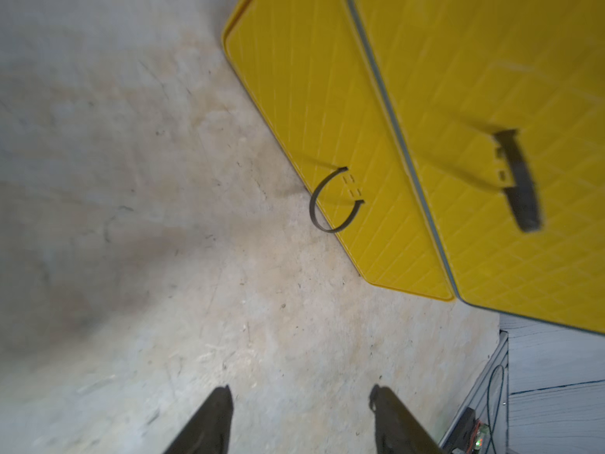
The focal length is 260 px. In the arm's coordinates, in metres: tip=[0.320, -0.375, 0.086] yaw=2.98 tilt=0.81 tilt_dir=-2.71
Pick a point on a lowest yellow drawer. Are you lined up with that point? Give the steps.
Lowest yellow drawer: pixel (292, 46)
Going straight down, the gripper lands at: (213, 334)
Gap right in the picture ≈ 0.016 m
Gap up in the picture ≈ 0.129 m
Picture right, in the arm's axes = (cos(yaw), sin(yaw)) = (cos(2.98), sin(2.98)) = (-0.987, 0.161)
Picture up, in the arm's axes = (-sin(yaw), cos(yaw)) = (-0.161, -0.987)
Move = gap right × picture right + gap up × picture up = 0.016 × (-0.987, 0.161) + 0.129 × (-0.161, -0.987) = (-0.037, -0.125) m
New position = tip + move = (0.320, -0.375) + (-0.037, -0.125) = (0.283, -0.500) m
Length of the move = √((-0.037)² + (-0.125)²) = 0.130 m
Lined up (within 0.02 m)? 0.130 ≥ 0.02, so no
